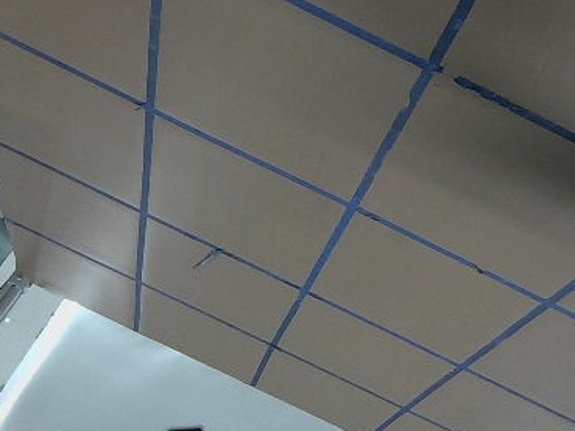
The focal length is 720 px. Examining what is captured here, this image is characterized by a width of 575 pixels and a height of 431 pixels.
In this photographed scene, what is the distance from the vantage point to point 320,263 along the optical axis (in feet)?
2.984

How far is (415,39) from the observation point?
0.555 meters

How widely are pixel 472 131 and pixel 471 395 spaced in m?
0.553

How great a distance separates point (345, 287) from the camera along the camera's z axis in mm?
931

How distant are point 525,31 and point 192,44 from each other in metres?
0.309

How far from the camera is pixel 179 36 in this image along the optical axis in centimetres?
67.1

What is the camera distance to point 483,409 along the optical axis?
41.71 inches

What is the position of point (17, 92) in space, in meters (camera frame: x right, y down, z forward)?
(-0.310, -0.143, 0.872)

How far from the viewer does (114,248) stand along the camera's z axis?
1126mm

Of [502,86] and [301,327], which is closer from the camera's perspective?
[502,86]

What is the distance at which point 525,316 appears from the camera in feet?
2.659

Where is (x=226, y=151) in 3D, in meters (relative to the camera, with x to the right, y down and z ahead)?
(-0.065, -0.069, 0.792)

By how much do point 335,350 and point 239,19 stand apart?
61.9cm

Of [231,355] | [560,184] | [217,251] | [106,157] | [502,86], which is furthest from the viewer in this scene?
[231,355]

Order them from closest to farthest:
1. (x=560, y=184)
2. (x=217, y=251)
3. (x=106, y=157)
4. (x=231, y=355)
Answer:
(x=560, y=184) < (x=106, y=157) < (x=217, y=251) < (x=231, y=355)

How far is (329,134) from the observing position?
695 mm

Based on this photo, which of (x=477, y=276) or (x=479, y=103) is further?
(x=477, y=276)

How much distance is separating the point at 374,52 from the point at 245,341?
2.421 ft

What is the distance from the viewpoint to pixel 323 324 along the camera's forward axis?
104.3cm

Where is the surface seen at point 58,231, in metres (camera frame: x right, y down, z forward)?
(-0.348, 0.023, 1.159)

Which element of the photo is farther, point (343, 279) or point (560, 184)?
point (343, 279)

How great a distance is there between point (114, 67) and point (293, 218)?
25.7cm

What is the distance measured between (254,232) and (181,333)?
46.9 centimetres
